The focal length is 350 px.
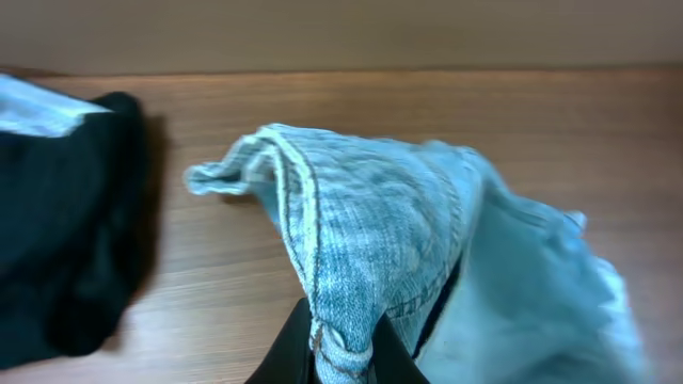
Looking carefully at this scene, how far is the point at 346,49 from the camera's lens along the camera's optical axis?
41.3cm

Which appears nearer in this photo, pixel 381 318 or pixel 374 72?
pixel 381 318

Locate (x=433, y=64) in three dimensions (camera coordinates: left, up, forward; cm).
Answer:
(-12.1, 16.9, 45.4)

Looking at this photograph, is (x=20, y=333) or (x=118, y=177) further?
(x=118, y=177)

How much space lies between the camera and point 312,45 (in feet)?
1.319

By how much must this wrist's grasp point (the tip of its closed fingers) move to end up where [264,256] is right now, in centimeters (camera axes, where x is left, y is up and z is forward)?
(8.0, -3.3, 26.8)

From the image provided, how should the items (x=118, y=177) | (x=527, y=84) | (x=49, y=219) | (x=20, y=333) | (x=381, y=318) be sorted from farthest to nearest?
(x=527, y=84) → (x=118, y=177) → (x=49, y=219) → (x=20, y=333) → (x=381, y=318)

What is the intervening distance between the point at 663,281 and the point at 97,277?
58.6 cm

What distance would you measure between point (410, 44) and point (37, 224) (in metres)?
0.415

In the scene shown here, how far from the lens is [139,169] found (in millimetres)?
352

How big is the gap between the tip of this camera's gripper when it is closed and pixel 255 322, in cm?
27.5

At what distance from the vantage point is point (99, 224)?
312 mm

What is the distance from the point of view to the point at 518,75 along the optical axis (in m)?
0.474

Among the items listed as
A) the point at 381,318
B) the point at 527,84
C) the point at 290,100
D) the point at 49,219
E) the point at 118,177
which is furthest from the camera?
the point at 527,84

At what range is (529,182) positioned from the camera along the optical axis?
417 mm

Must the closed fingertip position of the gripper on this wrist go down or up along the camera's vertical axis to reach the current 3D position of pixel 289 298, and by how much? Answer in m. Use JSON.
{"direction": "down", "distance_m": 0.073}

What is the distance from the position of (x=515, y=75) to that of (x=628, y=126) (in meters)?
0.162

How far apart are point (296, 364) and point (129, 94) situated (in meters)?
0.424

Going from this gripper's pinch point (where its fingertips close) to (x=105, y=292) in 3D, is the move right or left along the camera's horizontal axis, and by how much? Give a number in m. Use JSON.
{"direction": "left", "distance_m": 0.209}

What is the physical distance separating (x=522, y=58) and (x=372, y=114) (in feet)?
0.712

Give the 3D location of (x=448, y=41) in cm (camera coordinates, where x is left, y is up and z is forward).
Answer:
(-12.8, 18.2, 41.3)

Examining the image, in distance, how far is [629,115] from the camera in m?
0.465

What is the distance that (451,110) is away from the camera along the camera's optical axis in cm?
44.5

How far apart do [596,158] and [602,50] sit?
14.8 centimetres

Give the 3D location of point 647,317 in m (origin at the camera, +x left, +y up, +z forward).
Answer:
(-0.331, -0.135, 0.371)

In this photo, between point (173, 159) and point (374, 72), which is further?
point (374, 72)

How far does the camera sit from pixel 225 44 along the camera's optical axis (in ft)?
1.270
